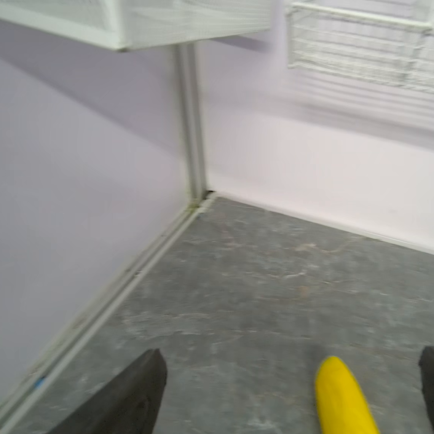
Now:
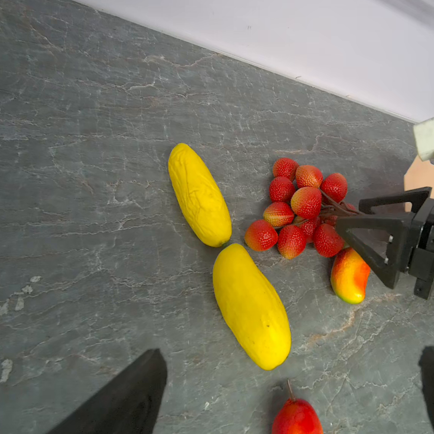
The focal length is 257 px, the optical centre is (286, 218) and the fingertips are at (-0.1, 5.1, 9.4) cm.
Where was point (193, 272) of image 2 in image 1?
out of view
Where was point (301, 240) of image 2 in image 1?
out of view
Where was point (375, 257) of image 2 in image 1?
out of view
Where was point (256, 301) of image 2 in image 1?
out of view
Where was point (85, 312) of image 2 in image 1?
out of view
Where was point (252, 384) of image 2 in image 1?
out of view
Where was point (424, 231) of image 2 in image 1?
out of view
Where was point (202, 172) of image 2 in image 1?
[358, 406]
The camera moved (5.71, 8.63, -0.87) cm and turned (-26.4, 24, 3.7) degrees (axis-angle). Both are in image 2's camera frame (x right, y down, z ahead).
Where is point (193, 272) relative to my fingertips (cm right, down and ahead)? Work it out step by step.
Match in image 1: out of view, so can't triangulate
Estimated depth ≈ 29.3 cm
Right of the camera ≈ -10.6 cm
Down from the camera ≈ 5.8 cm
Offset = (right, down, depth) - fingertips = (-10.6, 5.8, 29.3) - (-0.1, 5.1, 9.4) = (-10.5, 0.7, 19.9) cm
Between the fingers? no
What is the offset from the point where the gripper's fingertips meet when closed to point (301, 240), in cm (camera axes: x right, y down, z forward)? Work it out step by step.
Match in image 1: out of view, so can't triangulate
Estimated depth ≈ 32.1 cm
Right of the camera ≈ 1.9 cm
Down from the camera ≈ 2.6 cm
Offset = (right, down, depth) - fingertips = (1.9, 2.6, 32.1) - (-0.1, 5.1, 9.4) = (2.0, -2.5, 22.7) cm
Between the fingers? no
